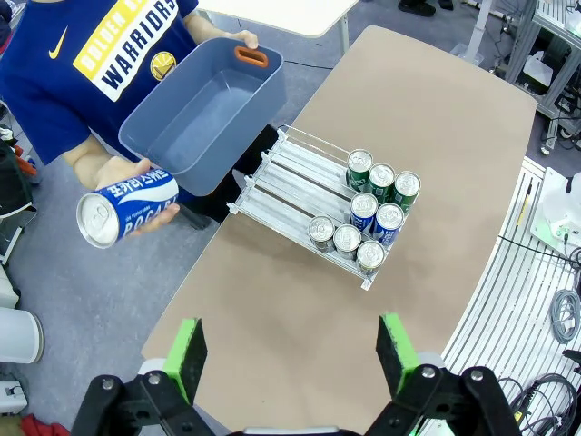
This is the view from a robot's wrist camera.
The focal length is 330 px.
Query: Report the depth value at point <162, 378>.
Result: 9.3 centimeters
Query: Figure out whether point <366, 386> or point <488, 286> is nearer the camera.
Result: Point <366, 386>
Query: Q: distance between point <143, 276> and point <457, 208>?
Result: 163.8 centimeters
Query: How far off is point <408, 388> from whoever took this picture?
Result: 8.9 centimeters
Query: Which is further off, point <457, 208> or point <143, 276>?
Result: Point <143, 276>
